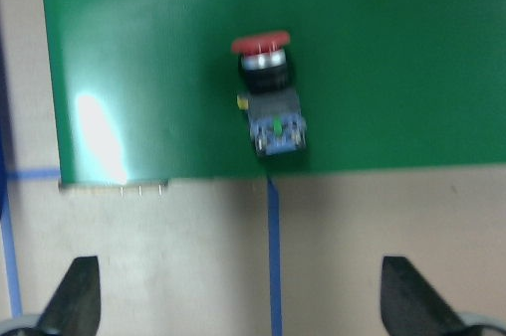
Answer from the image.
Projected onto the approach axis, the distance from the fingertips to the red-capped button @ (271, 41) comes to 6.6 in.
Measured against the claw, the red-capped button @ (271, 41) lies right.
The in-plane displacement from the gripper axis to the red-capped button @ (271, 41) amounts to 1.1 in right and 3.1 in up.
